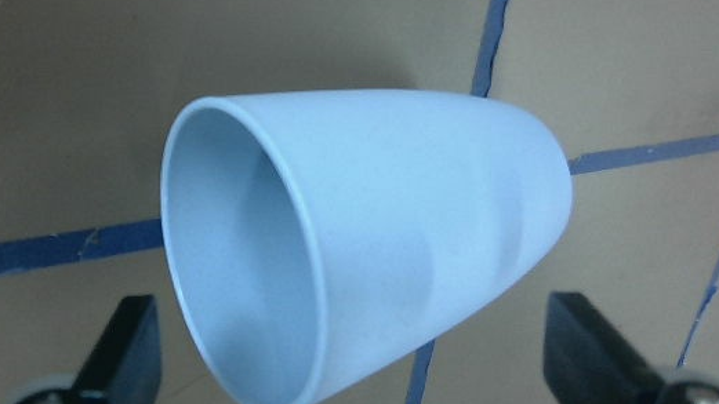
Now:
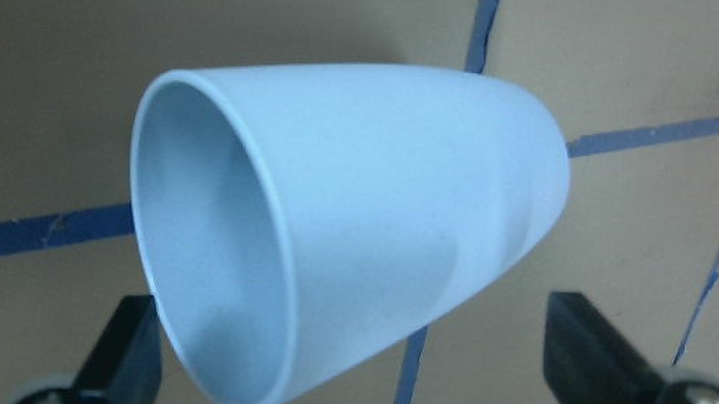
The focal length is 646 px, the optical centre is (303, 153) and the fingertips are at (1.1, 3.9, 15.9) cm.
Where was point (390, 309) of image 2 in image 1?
[409, 319]
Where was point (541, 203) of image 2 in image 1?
[544, 219]
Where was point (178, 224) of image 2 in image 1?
[204, 238]
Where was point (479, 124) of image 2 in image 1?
[485, 148]
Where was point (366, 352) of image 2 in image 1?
[387, 359]
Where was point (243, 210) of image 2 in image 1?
[266, 226]
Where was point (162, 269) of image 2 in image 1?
[189, 281]
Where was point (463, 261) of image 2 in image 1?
[471, 274]
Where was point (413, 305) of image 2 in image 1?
[429, 315]
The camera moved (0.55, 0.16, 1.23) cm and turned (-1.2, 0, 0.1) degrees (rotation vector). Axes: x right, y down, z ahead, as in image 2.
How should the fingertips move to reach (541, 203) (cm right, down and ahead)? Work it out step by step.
In image 1: (544, 219)
Lens distortion: small
Corrected for the turn = (544, 219) rotated by (1.2, 0, -0.1) degrees = (544, 205)
Parallax in x = 544 − 541 = 3 px, too small to triangulate
Estimated depth ≈ 18.3 cm
Right of the camera = (x − centre x) × depth ÷ focal length = (541 − 303) × 18.3 ÷ 646 = 6.7 cm
Down from the camera = (y − centre y) × depth ÷ focal length = (203 − 153) × 18.3 ÷ 646 = 1.4 cm
From the fingertips = (right, down, depth) − fingertips = (6.7, 1.4, 18.3) − (1.1, 3.9, 15.9) = (5.6, -2.5, 2.4) cm
Would the fingertips close on that exact spot? no
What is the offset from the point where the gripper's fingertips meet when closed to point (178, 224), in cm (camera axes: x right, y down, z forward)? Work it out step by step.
In image 1: (204, 238)
Lens distortion: small
Corrected for the turn = (204, 238) rotated by (1.2, 0, -0.1) degrees = (204, 224)
Parallax in x = 204 − 178 = 26 px
Pixels from centre = 204 − 303 = -99 px
Depth = (focal length × move right − pixels from centre × move ahead) ÷ parallax = (646 × 0.55 − (-99) × 1.23) ÷ 26 = (355.3 − (-121.77)) ÷ 26 = 477.07 ÷ 26 = 18.3 cm
Right of the camera = (x − centre x) × depth ÷ focal length = (178 − 303) × 18.3 ÷ 646 = -3.5 cm
Down from the camera = (y − centre y) × depth ÷ focal length = (224 − 153) × 18.3 ÷ 646 = 2.0 cm
From the fingertips = (right, down, depth) − fingertips = (-3.5, 2.0, 18.3) − (1.1, 3.9, 15.9) = (-4.6, -1.9, 2.4) cm
Would the fingertips close on that exact spot? no
